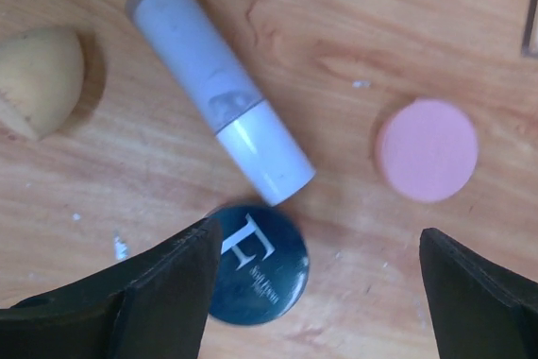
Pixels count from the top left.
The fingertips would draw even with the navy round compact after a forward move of 0.018m.
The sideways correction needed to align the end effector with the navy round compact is 0.032m left.
